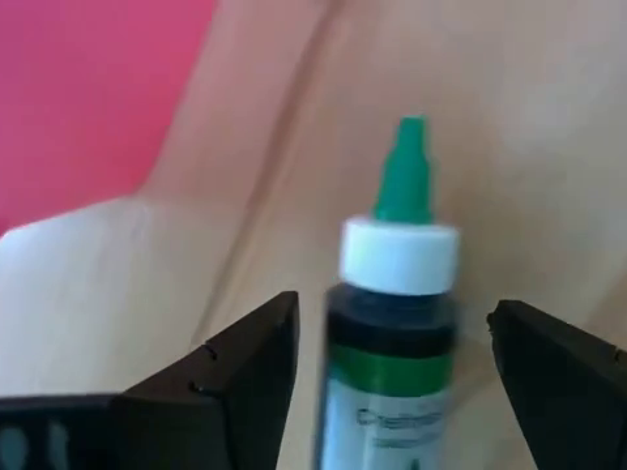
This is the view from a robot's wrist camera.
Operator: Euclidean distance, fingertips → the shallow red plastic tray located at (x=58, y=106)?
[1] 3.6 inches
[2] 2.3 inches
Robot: 1
